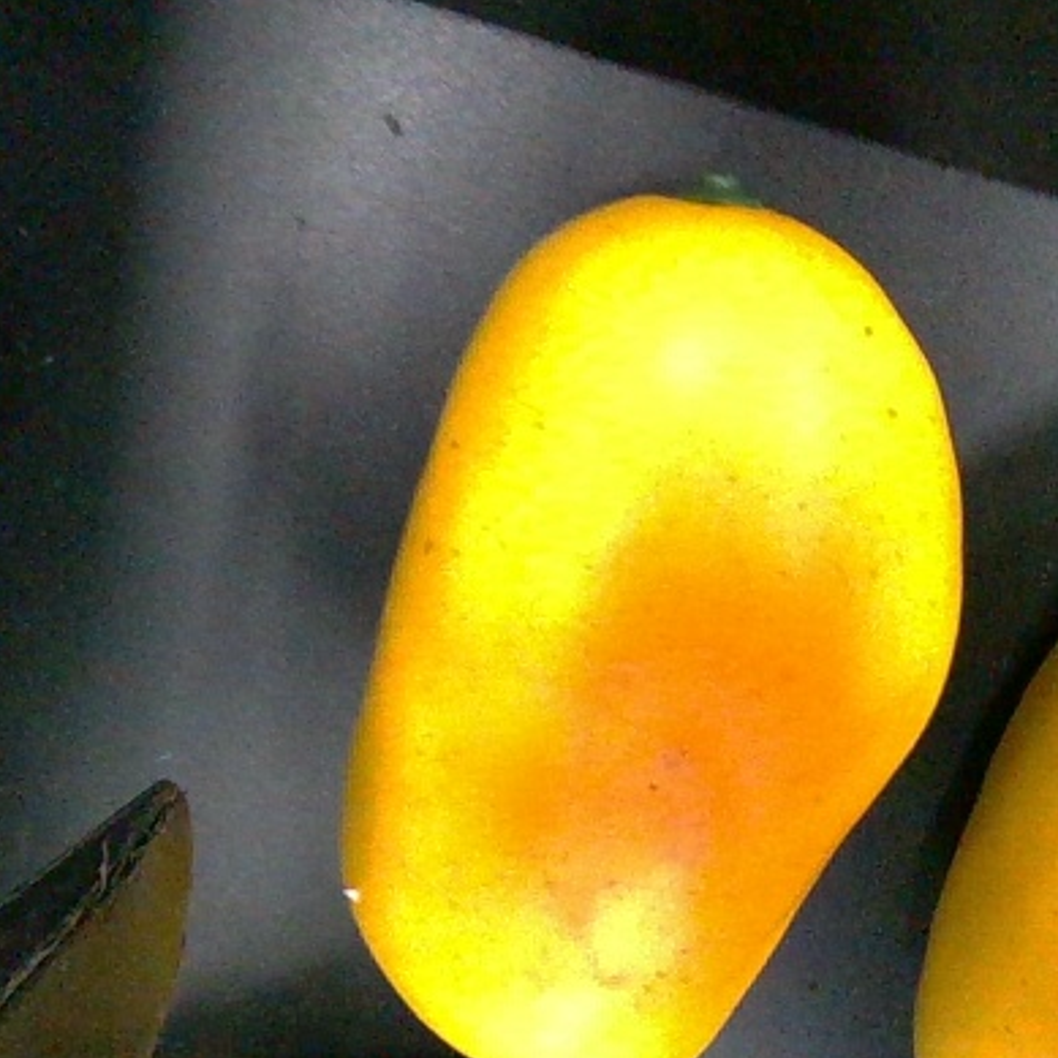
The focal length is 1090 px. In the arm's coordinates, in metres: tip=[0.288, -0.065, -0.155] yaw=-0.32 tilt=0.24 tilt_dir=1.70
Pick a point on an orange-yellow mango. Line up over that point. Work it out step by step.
Orange-yellow mango: at (656, 629)
Going straight down, the gripper lands at: (635, 772)
Offset right in the picture ≈ 0.002 m
Offset up in the picture ≈ 0.016 m
Picture right, in the arm's axes = (cos(yaw), sin(yaw)) = (cos(-0.32), sin(-0.32)) = (0.949, -0.315)
Picture up, in the arm's axes = (-sin(yaw), cos(yaw)) = (0.315, 0.949)
Move = offset right × picture right + offset up × picture up = 0.002 × (0.949, -0.315) + 0.016 × (0.315, 0.949) = (0.007, 0.015) m
New position = tip + move = (0.288, -0.065) + (0.007, 0.015) = (0.295, -0.050) m
Length of the move = √(0.007² + 0.015²) = 0.017 m
Lined up already (within 0.02 m)? 0.017 < 0.02, so yes
